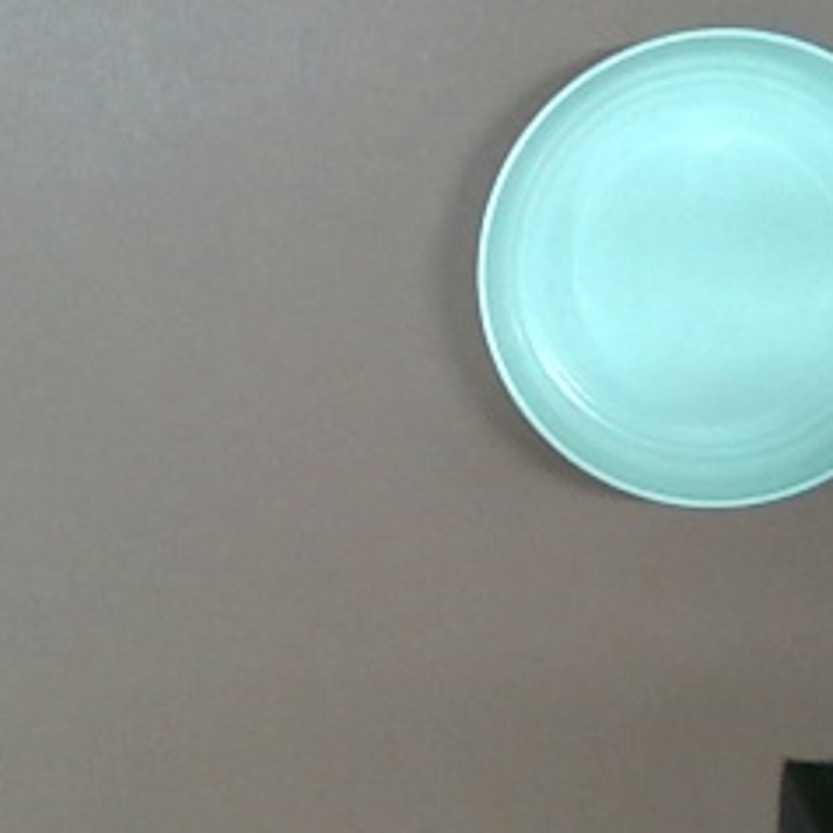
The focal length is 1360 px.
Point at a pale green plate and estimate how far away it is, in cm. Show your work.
Position in the image: (722, 229)
Endpoints: (721, 29), (721, 505)
Apparent size = 505 - 29 = 476 px
Physical size: about 18.4 cm
Depth = focal length * physical size / apparent size = 1360 * 18.4 / 476 = 52.6 cm
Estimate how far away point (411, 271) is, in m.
0.549
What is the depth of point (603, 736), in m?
0.566
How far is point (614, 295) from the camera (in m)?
0.540
